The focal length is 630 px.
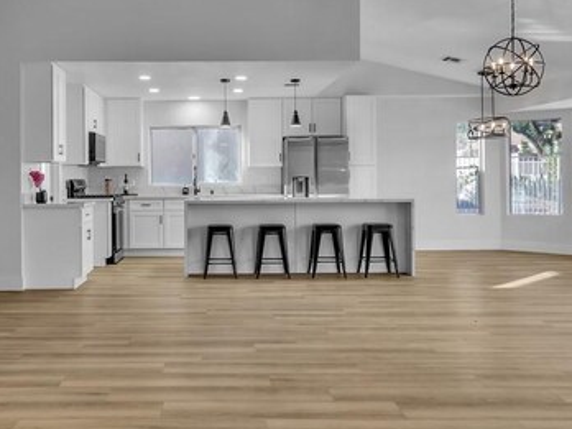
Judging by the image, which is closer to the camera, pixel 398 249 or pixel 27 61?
pixel 27 61

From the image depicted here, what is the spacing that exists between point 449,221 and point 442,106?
1.83 metres

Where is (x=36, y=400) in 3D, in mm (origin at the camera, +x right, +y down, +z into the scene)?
(-1254, 937, 3069)

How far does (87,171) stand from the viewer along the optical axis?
943 centimetres

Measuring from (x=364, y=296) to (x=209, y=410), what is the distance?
3.26 metres

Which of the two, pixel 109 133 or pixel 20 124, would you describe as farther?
pixel 109 133

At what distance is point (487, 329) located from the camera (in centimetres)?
486

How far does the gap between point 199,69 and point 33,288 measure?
296cm

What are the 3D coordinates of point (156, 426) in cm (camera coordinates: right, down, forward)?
(-58, 94, 279)

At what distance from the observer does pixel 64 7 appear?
6085 mm

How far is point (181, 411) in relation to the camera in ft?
9.77

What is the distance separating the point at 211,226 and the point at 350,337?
303 centimetres

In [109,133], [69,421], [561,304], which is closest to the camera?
[69,421]

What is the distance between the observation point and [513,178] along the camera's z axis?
10342mm

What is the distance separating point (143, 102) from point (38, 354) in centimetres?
632

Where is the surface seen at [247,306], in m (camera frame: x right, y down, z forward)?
(-0.35, 0.80, 5.52)

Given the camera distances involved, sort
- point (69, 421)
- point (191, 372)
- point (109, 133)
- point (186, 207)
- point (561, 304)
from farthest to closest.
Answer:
point (109, 133) > point (186, 207) > point (561, 304) > point (191, 372) > point (69, 421)

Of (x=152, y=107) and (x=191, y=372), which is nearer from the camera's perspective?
(x=191, y=372)

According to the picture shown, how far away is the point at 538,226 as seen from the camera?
10112 millimetres

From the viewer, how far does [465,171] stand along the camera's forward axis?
10.5 meters

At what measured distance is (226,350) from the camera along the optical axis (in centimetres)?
408

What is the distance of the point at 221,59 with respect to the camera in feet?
20.6

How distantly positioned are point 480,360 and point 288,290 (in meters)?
2.63
